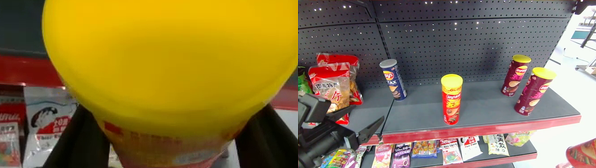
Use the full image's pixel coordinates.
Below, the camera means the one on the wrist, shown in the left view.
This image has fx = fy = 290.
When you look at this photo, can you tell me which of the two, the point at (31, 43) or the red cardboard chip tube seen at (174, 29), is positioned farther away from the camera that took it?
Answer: the point at (31, 43)
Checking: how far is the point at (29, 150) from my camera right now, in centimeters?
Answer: 73.8 cm
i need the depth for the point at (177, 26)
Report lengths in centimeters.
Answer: 7.1 cm
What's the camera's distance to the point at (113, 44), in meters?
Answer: 0.069 m
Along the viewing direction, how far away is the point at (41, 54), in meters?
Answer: 0.405 m
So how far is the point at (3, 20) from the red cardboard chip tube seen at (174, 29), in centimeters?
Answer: 43.8 cm
